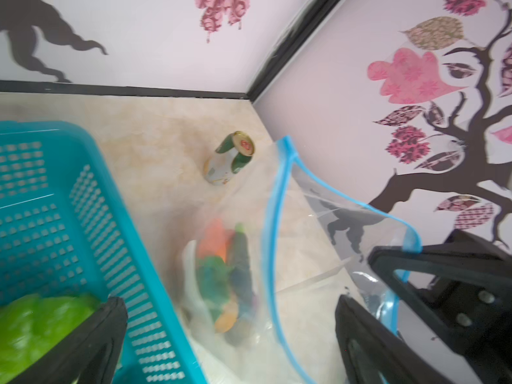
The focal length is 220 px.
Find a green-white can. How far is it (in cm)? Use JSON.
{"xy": [230, 158], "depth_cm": 41.0}
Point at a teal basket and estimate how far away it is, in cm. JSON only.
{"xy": [14, 209], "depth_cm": 27.7}
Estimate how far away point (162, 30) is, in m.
0.44
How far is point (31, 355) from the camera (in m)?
0.17
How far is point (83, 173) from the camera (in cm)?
27.1
